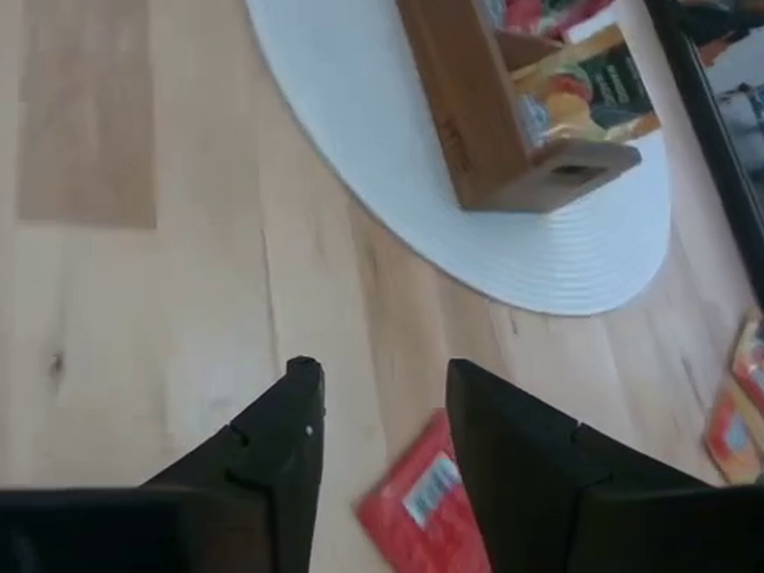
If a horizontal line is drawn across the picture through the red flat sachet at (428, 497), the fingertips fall above it.
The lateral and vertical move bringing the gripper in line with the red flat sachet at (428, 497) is 2.7 centimeters right and 10.0 centimeters down.
